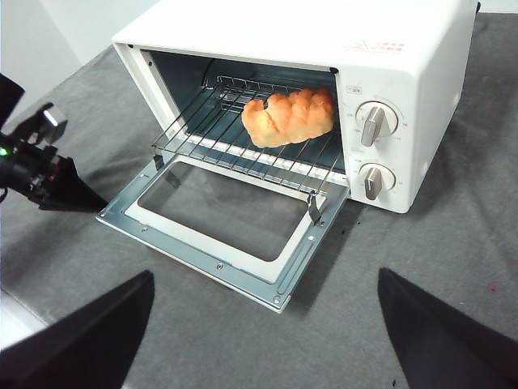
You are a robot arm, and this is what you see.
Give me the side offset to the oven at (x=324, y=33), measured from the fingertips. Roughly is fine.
Lining my fingers up with the oven at (x=324, y=33) takes a sideways move of 5 cm right.
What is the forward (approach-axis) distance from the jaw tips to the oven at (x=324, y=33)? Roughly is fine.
The oven at (x=324, y=33) lies ahead of the gripper tips, along the gripper axis, by 25 cm.
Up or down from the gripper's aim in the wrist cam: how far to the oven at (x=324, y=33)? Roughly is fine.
The vertical component of the oven at (x=324, y=33)'s offset from the gripper axis, in the wrist image, is 9 cm up.
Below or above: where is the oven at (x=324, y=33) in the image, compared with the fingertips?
The oven at (x=324, y=33) appears above the fingertips in the image.
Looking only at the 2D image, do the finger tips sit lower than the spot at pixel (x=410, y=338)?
No.
